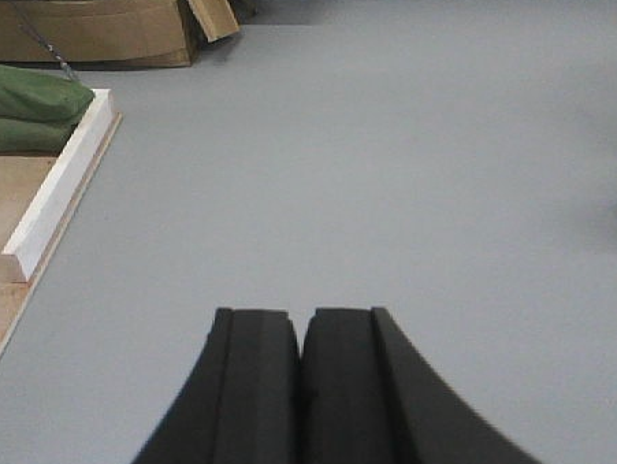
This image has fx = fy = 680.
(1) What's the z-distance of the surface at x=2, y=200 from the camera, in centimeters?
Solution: 159.7 centimeters
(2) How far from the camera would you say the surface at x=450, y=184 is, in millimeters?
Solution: 1647 millimeters
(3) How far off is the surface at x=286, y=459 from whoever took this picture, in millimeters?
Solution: 99 millimeters
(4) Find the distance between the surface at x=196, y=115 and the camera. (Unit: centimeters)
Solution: 190.7 centimeters
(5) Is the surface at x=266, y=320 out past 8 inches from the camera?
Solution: No
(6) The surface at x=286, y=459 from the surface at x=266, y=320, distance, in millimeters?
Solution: 36 millimeters
